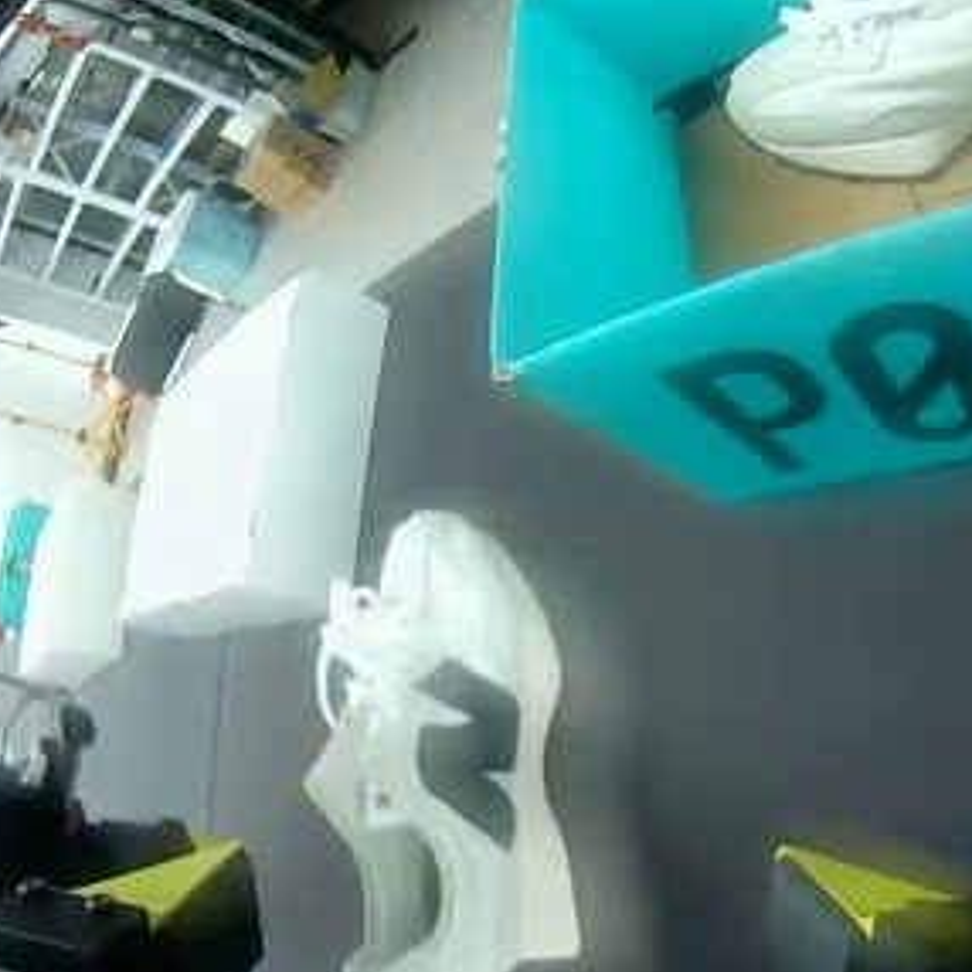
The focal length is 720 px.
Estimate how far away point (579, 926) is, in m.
0.366
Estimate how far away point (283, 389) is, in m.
0.540
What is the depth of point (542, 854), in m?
0.374
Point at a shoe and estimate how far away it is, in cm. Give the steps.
Pixel: (433, 661)
Edge pixels: (319, 764), (546, 747)
Size in pixels = sqrt((546 - 319)^2 + (764 - 747)^2) = 228 px
Physical size ≈ 12.5 cm
Depth = focal length * physical size / size in pixels = 720 * 12.5 / 228 = 39.5 cm
